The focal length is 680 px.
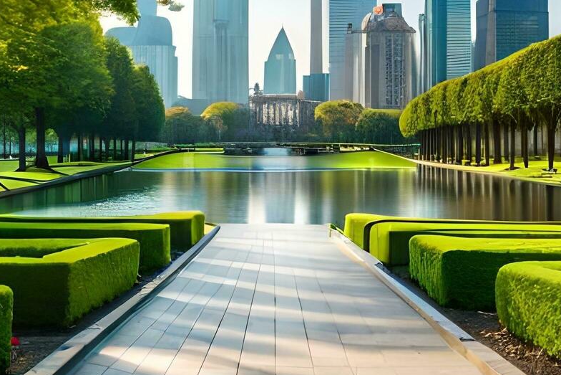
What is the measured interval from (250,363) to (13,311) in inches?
120

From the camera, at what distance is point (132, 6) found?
1700cm

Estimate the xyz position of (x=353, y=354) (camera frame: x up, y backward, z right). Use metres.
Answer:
(-1.77, -7.55, 0.75)

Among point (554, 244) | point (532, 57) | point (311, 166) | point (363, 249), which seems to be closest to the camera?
point (554, 244)

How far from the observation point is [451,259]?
9.74 meters

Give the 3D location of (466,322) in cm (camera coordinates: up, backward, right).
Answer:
(-167, -903, 230)

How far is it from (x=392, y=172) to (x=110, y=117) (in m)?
27.0

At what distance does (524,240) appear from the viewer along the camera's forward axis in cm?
1083

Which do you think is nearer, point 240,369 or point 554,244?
point 240,369

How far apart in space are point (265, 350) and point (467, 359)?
208 cm

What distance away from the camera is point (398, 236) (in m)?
13.6

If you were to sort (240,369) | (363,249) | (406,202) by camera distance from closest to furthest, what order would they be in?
(240,369)
(363,249)
(406,202)

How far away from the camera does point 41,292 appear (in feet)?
25.6

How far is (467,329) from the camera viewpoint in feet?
28.4

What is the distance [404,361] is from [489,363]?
2.79 ft

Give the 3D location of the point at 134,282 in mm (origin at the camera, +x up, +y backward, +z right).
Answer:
(-1513, -10798, -2345)

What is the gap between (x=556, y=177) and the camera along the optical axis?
50720 mm

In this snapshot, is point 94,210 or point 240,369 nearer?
point 240,369

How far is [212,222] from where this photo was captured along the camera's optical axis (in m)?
22.7

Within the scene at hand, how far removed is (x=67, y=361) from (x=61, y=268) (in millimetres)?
1744

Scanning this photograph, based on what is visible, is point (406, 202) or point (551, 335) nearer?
point (551, 335)

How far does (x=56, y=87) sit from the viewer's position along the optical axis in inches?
1563

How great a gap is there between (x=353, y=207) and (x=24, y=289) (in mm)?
21705
